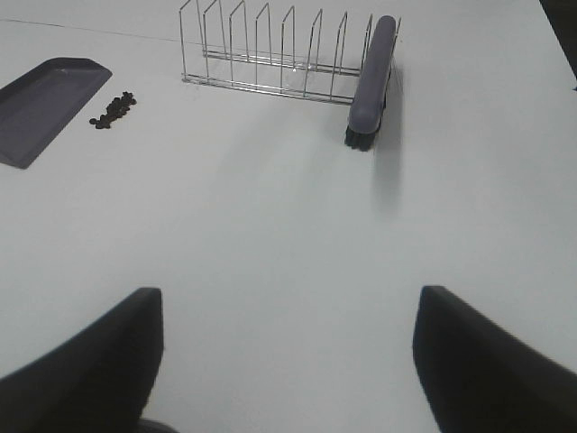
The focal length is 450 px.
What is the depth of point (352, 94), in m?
0.650
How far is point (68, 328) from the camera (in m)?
0.384
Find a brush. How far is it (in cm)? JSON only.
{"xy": [370, 81], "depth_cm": 51.0}
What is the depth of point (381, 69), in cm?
53.3
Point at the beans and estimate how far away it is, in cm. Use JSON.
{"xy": [114, 110], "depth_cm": 60.0}
